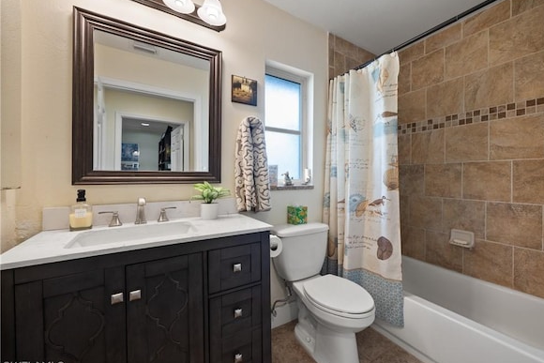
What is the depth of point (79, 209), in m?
1.114
